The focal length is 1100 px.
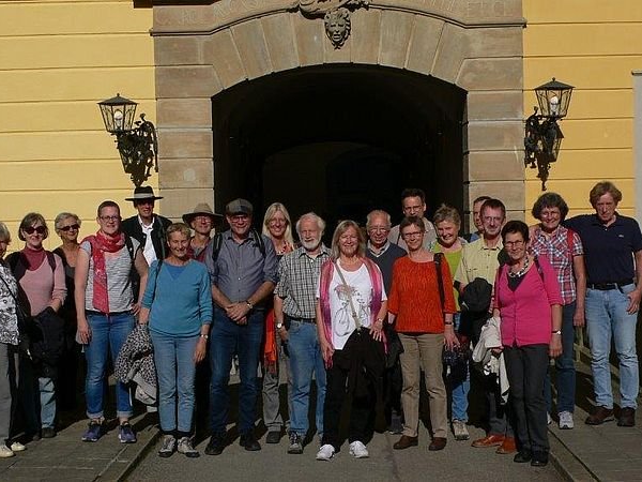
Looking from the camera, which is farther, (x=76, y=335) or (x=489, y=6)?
(x=489, y=6)

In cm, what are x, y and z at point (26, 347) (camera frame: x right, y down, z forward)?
(-202, 73, 752)

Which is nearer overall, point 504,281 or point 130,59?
point 504,281

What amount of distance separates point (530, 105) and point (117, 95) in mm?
4133

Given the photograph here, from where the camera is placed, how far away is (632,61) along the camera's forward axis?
36.2 feet

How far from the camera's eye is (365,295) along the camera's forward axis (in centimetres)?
734

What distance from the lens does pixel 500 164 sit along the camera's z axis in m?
11.0

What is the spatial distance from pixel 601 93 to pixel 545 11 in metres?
1.00

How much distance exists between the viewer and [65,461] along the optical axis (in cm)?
725

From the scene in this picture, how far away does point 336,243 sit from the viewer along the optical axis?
7.38 meters

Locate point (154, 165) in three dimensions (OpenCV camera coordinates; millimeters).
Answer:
(-1672, -758, 11031)

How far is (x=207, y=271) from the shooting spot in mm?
7422

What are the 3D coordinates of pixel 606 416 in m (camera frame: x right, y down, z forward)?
(2.10, 1.29, 8.12)

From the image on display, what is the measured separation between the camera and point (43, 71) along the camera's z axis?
36.5ft

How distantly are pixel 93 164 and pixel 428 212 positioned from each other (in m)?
6.72

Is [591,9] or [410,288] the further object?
[591,9]

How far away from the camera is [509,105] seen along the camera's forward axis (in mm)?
10994

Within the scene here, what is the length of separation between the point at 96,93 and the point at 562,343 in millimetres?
5627

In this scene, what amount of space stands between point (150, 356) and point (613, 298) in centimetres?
335

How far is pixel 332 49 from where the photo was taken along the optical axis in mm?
10899

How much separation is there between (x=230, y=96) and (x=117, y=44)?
1.38 m
